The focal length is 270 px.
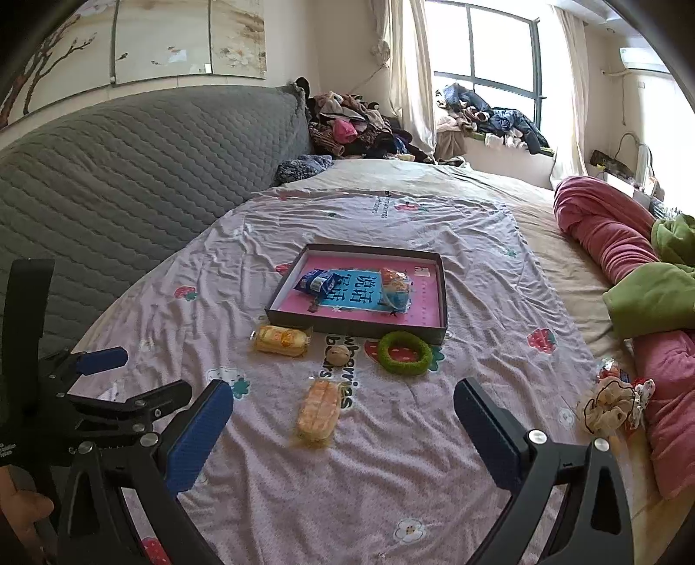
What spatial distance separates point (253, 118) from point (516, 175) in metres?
2.602

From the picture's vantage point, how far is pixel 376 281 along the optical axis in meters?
0.530

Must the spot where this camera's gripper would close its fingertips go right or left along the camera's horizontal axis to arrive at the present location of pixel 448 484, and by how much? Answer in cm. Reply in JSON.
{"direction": "right", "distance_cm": 11.3}

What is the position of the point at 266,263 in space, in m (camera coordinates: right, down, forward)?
(-0.187, -0.097, 0.609)

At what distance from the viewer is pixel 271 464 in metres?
0.259

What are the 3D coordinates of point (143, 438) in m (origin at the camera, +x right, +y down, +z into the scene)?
(-0.068, 0.045, 0.062)

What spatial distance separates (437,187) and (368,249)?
0.720m

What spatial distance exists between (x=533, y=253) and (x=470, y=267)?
0.855 feet

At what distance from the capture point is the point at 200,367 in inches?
14.71

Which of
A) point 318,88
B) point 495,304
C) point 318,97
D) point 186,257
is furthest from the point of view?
point 318,88

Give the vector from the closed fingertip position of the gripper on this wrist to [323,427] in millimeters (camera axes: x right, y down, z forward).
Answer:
(-25, 102, 148)

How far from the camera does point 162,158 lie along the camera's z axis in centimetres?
62.1

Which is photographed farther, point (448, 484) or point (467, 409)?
point (448, 484)

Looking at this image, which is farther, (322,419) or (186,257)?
(186,257)

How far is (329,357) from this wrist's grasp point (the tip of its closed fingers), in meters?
0.263

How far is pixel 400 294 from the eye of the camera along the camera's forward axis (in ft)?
1.458

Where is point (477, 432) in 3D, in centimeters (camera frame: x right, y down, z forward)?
(5.1, 4.9, 8.5)

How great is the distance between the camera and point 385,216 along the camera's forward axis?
764mm

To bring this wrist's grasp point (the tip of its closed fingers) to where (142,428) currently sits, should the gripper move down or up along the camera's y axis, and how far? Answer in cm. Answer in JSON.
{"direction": "down", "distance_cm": 2.5}

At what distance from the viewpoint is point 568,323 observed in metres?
0.402

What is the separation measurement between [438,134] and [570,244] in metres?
2.078

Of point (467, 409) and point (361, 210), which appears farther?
point (361, 210)

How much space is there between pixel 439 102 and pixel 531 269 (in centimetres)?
256.4

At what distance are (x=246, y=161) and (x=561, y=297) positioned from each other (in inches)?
50.25

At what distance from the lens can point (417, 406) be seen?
1.034 ft

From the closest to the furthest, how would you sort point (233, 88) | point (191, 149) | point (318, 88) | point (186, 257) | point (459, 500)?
1. point (459, 500)
2. point (186, 257)
3. point (191, 149)
4. point (233, 88)
5. point (318, 88)

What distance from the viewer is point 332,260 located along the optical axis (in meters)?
0.596
